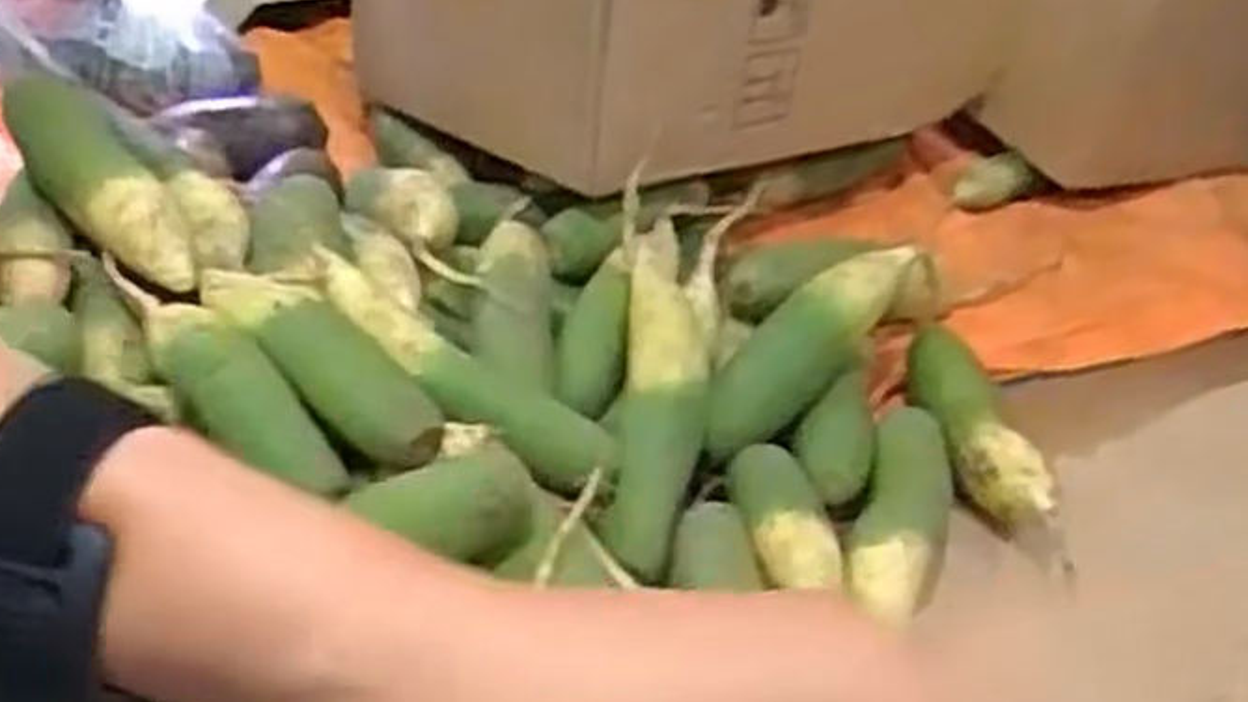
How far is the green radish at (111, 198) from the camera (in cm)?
95.3
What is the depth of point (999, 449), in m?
0.940
